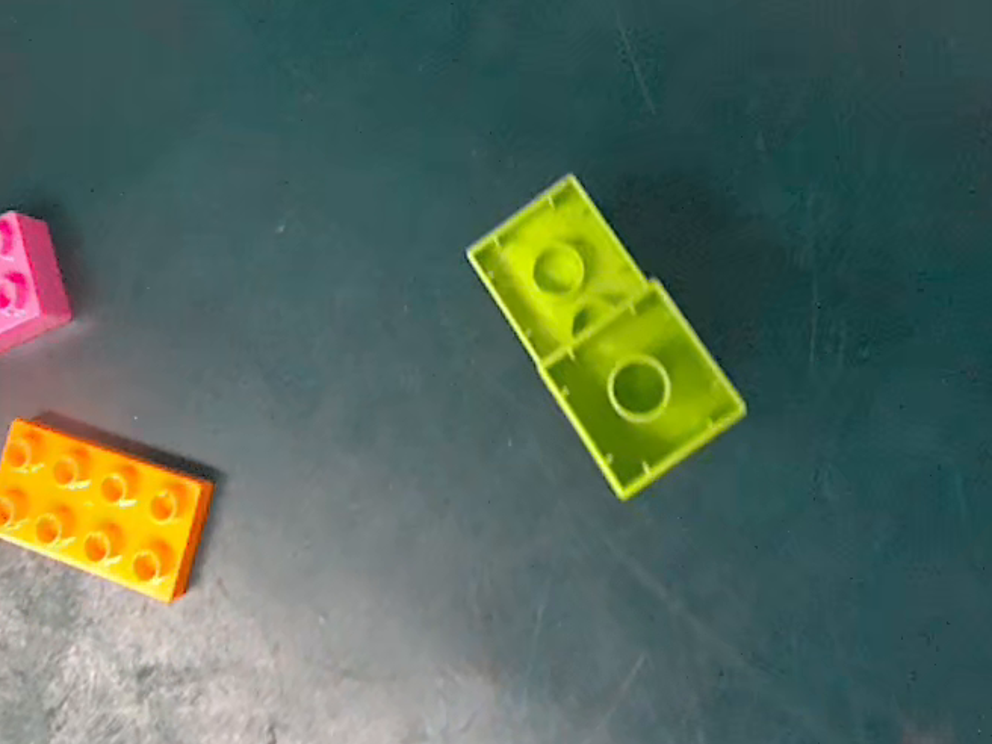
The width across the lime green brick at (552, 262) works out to 1.2 inches.
